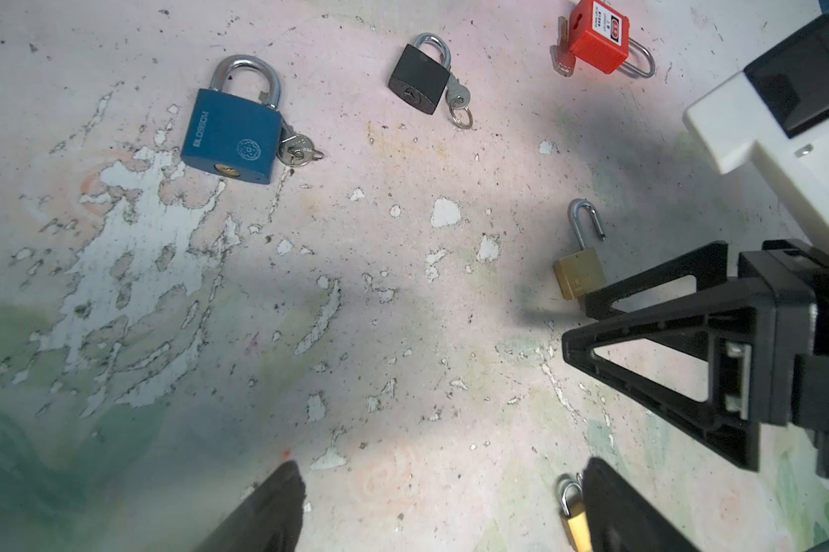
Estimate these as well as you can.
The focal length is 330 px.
The brass padlock @ (578, 270), when compared with the blue lock @ (232, 140) in the photo, sits on the right.
Relative to the silver shackle @ (232, 62), the brass padlock @ (578, 270) is on the right in the image.
Vertical direction in the photo, the silver shackle @ (232, 62) to the brass padlock @ (578, 270): down.
Toward the brass padlock @ (578, 270), the blue lock @ (232, 140) must move in the image in this vertical direction: down.
